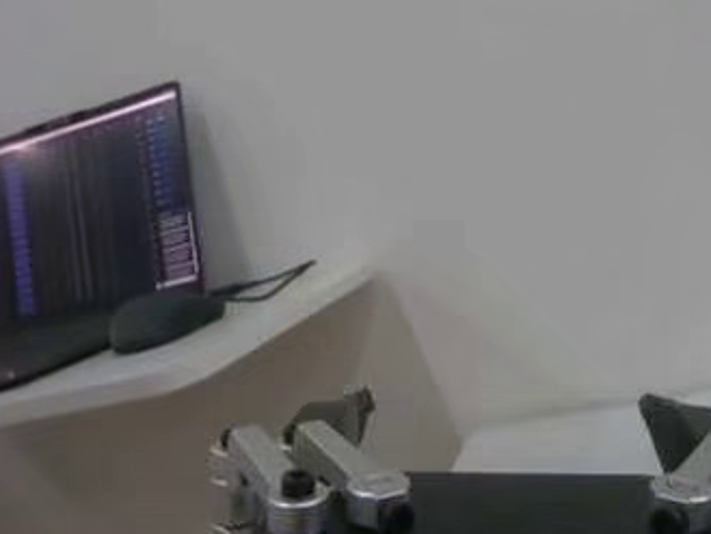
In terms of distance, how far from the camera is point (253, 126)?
0.827 m

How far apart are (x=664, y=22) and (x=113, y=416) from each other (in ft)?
2.687

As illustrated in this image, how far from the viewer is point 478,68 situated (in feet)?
2.310

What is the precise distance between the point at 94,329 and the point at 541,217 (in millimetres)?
459

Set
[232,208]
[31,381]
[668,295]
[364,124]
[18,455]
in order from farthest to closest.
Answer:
[18,455] → [232,208] → [364,124] → [668,295] → [31,381]

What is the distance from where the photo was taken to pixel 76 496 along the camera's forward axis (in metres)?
1.044

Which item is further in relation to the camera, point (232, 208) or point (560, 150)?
point (232, 208)

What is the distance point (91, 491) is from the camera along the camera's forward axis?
40.63 inches

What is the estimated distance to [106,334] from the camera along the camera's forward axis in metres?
0.700

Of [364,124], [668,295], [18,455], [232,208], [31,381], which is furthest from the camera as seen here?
[18,455]

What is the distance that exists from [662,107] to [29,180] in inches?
29.38

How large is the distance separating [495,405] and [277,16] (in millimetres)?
486

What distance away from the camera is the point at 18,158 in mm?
946

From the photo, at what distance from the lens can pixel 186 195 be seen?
83.2 cm

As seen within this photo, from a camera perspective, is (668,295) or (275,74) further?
(275,74)

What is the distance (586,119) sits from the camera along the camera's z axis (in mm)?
669

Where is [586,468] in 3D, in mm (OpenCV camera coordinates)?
(206, 180, 616)

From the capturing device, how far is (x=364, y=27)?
746mm

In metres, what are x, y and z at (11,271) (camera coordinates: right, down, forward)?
(-0.411, 0.003, 0.955)

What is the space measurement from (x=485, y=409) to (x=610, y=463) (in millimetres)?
204

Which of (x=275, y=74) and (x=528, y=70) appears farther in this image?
(x=275, y=74)

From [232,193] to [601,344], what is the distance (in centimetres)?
45.2

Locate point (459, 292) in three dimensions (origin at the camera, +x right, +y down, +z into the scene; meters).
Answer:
(0.114, 0.028, 0.765)
